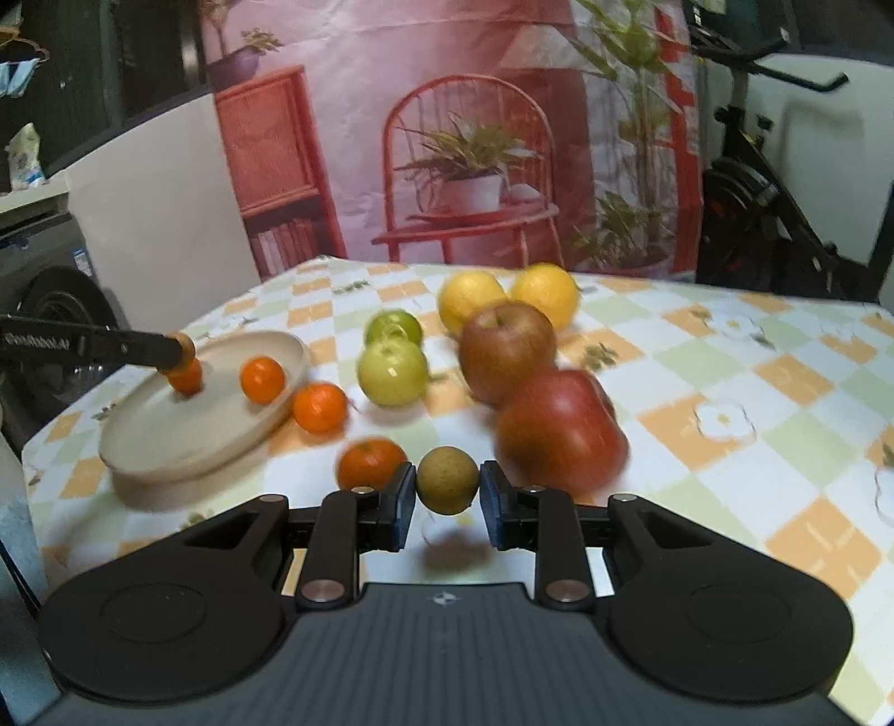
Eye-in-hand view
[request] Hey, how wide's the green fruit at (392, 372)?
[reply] 47 mm
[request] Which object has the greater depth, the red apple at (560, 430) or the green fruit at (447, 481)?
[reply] the red apple
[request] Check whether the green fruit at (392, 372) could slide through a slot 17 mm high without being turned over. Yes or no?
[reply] no
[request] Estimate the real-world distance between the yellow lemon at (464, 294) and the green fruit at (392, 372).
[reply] 97 mm
